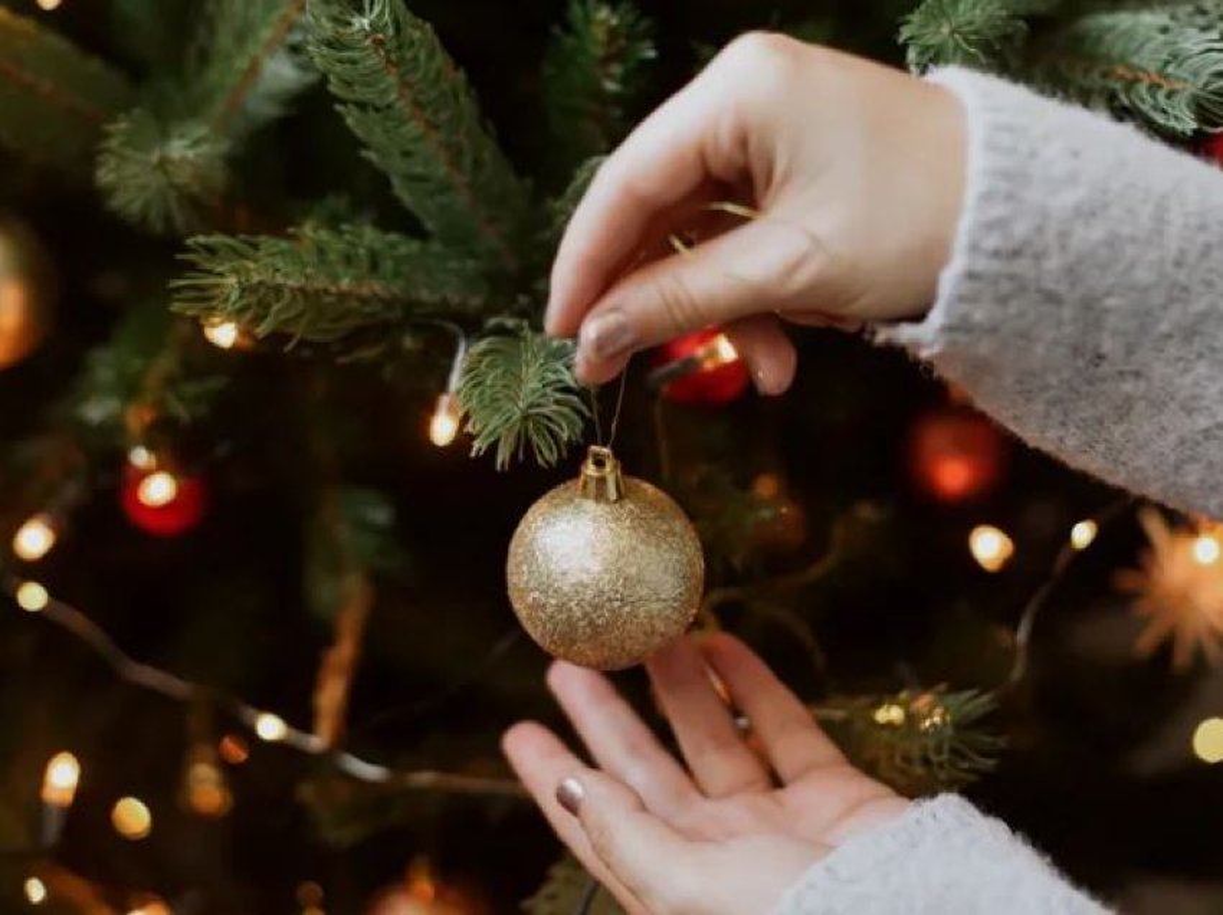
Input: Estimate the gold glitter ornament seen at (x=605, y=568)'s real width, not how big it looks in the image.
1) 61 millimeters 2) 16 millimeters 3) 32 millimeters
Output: 1
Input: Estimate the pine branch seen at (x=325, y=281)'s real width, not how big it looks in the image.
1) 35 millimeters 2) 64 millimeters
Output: 1
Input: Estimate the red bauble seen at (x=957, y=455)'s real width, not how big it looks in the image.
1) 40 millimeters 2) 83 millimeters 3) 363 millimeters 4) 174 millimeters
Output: 1
